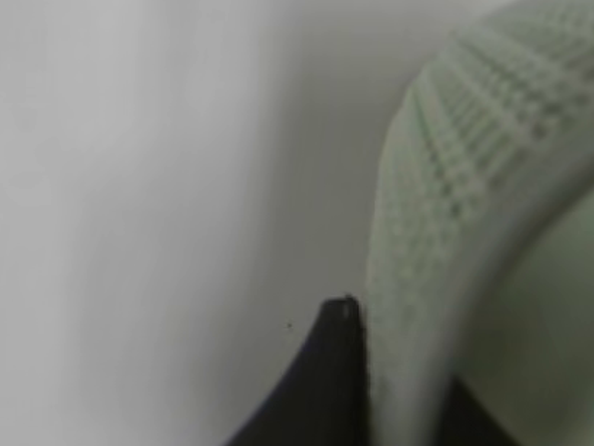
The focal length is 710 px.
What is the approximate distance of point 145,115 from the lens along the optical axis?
0.181 m

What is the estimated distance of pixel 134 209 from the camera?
7.45 inches

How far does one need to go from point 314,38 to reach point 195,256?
0.216ft

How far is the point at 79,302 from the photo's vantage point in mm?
197

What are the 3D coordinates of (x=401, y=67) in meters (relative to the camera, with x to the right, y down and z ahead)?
(0.027, -0.040, 0.180)

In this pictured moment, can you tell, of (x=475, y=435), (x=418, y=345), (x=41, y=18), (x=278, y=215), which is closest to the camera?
(x=475, y=435)

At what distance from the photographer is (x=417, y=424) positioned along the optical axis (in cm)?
8.2

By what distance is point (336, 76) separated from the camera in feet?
0.590

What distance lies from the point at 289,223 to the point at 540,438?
0.272 feet

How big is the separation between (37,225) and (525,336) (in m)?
0.124

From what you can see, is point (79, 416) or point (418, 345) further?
point (79, 416)

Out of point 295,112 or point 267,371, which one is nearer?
point 295,112

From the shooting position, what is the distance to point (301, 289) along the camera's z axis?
7.86 inches

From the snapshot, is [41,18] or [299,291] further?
[299,291]

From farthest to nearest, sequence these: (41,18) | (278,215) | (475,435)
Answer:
(278,215) → (41,18) → (475,435)

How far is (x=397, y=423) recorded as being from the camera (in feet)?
0.279

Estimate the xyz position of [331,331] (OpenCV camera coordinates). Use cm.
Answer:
(0.5, 1.6, 10.5)

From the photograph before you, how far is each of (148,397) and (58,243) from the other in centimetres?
5.1

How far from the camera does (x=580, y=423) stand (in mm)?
176

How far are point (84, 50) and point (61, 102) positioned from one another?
1.4cm

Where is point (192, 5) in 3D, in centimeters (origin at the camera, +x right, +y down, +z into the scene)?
(-2.5, -5.3, 17.2)

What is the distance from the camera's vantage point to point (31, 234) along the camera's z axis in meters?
0.190

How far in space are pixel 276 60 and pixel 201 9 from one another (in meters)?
0.022
